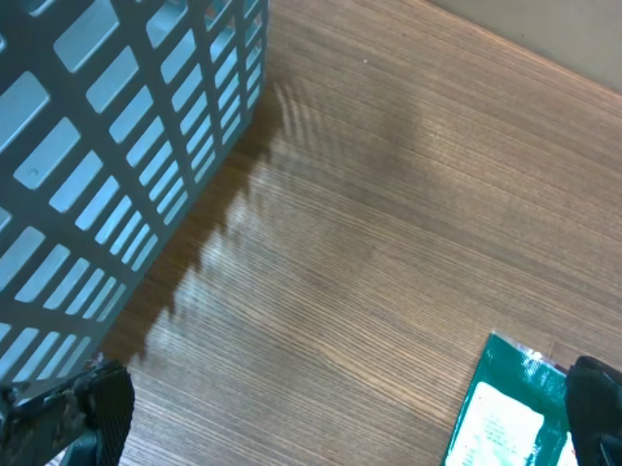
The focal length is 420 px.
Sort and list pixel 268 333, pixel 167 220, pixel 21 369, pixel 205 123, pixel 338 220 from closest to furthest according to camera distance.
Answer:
1. pixel 21 369
2. pixel 205 123
3. pixel 167 220
4. pixel 268 333
5. pixel 338 220

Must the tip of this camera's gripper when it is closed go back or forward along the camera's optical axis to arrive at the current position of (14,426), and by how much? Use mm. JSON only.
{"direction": "back", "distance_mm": 25}

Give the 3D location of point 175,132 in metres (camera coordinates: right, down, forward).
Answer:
(-0.073, -0.055, 0.237)

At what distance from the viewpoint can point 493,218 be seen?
1.174 feet

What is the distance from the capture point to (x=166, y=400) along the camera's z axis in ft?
0.996

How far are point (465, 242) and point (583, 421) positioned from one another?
0.282 m

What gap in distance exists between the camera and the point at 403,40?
425mm

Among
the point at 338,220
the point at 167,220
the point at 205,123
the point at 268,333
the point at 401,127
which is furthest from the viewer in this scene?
the point at 401,127

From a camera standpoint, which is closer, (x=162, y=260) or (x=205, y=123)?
(x=205, y=123)

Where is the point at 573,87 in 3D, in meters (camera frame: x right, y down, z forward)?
(0.274, -0.153, 0.411)

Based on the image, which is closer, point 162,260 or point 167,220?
point 167,220

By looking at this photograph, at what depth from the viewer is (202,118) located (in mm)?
260

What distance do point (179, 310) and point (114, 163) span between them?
0.514 ft

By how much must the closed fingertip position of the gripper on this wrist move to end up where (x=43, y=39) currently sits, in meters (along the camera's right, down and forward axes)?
(-0.088, -0.092, 0.038)

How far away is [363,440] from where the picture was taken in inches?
11.62

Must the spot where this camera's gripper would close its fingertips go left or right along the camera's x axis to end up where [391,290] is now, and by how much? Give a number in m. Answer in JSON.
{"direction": "right", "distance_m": 0.057}

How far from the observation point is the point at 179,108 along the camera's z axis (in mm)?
226

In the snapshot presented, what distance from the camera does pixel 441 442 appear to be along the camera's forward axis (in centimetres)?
29.5

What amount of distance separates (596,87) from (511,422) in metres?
0.353

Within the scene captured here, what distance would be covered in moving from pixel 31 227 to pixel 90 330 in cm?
11.8

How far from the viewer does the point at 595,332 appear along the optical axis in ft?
1.063

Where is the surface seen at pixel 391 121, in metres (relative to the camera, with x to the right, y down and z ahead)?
(0.077, -0.105, 0.390)

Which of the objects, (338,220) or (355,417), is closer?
(355,417)

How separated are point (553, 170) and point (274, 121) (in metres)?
0.266

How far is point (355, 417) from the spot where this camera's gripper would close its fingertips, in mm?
230

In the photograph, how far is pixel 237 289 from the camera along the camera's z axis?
0.332 m

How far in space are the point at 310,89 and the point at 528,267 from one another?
254 mm
